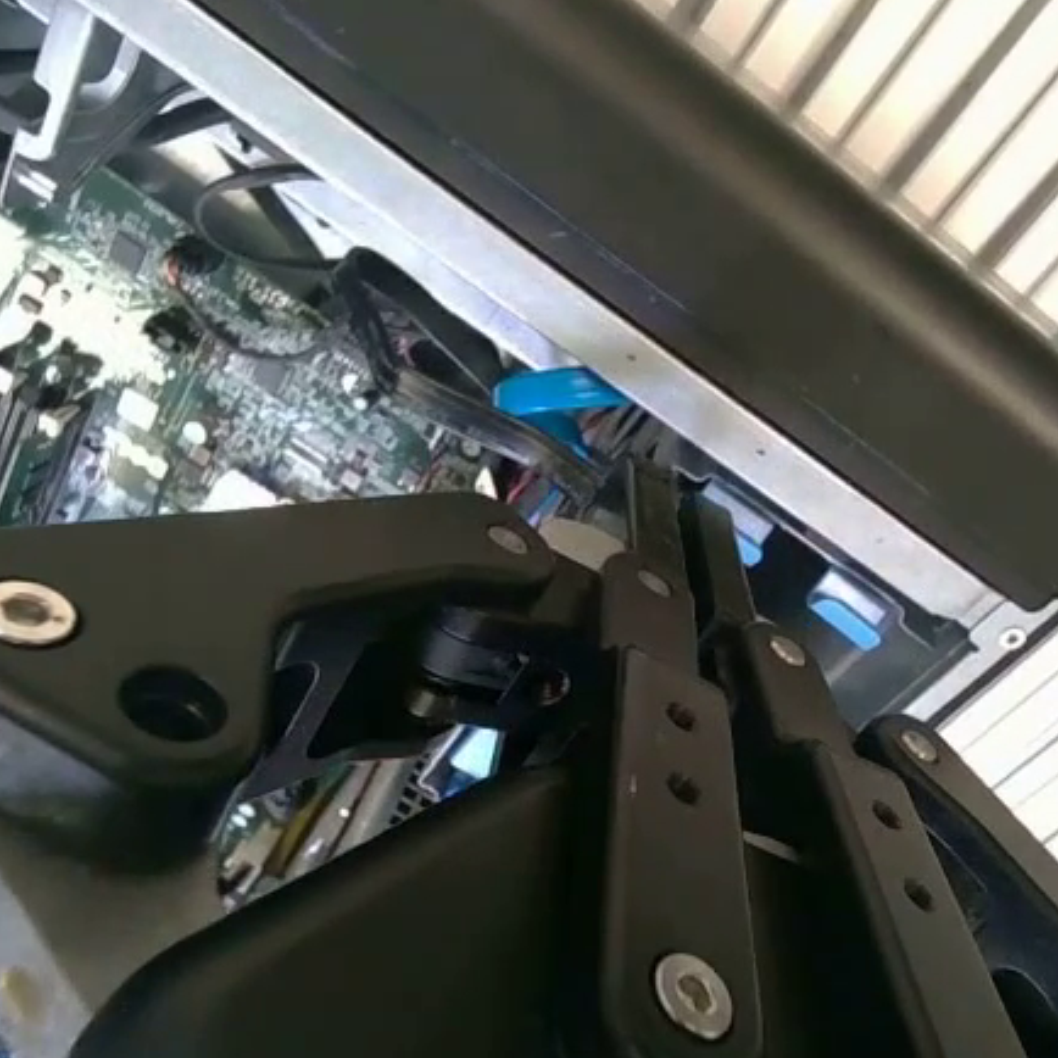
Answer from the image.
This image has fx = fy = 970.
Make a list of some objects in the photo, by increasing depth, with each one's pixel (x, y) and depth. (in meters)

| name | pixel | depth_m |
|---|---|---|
| black cable | [193, 115] | 0.203 |
| black cable | [249, 179] | 0.226 |
| black cable | [474, 364] | 0.315 |
| black cable | [296, 237] | 0.317 |

